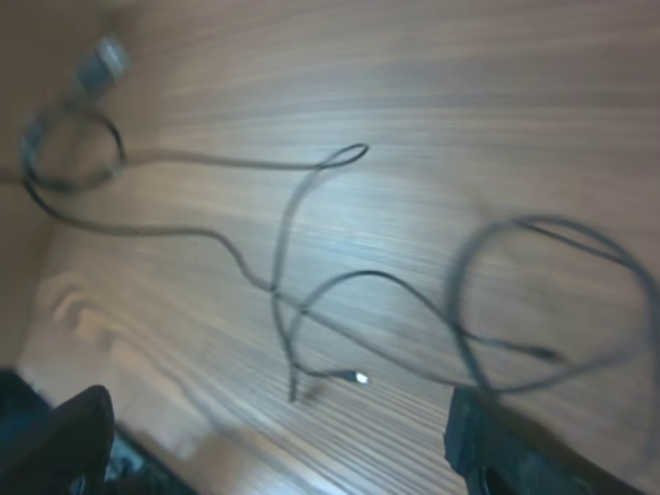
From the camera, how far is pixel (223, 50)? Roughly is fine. 0.67 m
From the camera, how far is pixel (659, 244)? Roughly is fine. 0.35 m
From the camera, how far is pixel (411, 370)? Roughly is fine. 0.43 m
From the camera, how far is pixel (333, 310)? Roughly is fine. 0.49 m
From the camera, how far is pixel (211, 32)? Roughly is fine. 0.70 m
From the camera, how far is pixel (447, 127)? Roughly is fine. 0.45 m
